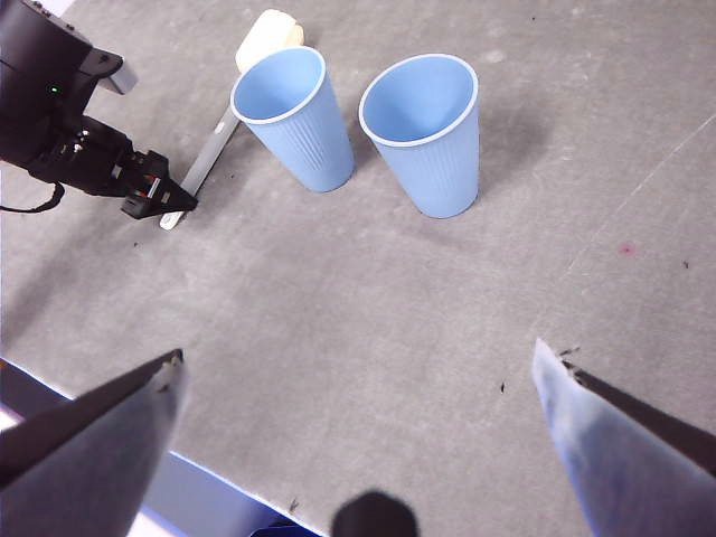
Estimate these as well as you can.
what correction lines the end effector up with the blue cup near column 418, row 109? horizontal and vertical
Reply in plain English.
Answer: Slide 4.1 cm right and 4.5 cm up.
